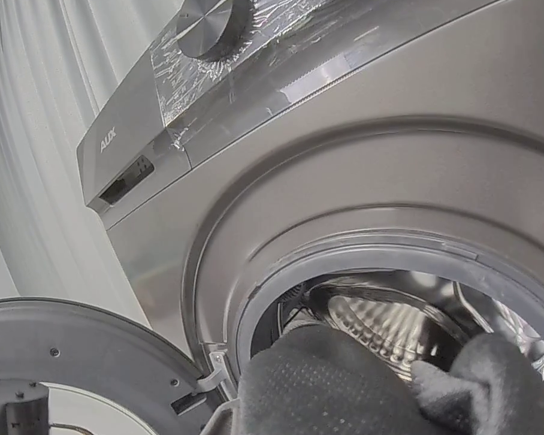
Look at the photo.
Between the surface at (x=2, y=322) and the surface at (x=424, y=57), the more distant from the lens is the surface at (x=2, y=322).
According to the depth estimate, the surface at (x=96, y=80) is 1090 millimetres from the camera.
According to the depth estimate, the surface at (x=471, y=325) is 439 millimetres from the camera.
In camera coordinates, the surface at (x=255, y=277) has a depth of 268 millimetres.
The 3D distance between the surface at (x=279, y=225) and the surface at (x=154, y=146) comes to 134 millimetres.
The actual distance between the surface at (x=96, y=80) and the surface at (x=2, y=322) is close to 1167 millimetres.
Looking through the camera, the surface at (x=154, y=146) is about 266 millimetres away.
